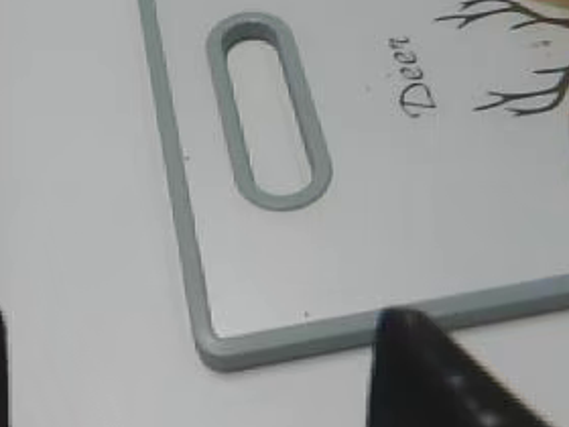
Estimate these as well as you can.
Taking depth into account, what's the distance between the spot at pixel (415, 64) and the spot at pixel (299, 194)? Reply in plain English.
Answer: The distance is about 8.3cm.
What's the camera depth reading for the spot at pixel (523, 194)? Reply in plain English.
Answer: Depth: 39.3cm.
Is the spot at pixel (120, 86) nearer the camera than the spot at pixel (439, 364) is?
Answer: no
